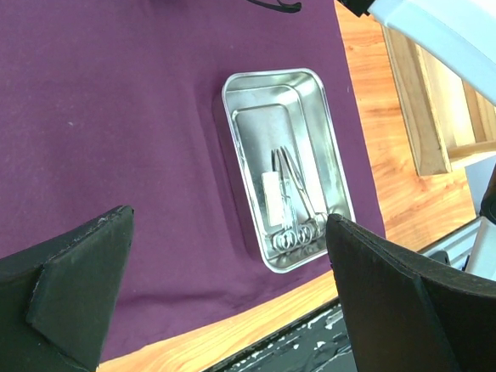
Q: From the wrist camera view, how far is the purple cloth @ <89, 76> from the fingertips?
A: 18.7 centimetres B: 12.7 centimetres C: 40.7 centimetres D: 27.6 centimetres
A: D
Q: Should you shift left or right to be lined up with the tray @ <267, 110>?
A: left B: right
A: B
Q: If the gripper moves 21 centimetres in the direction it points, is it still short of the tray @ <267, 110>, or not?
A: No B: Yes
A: B
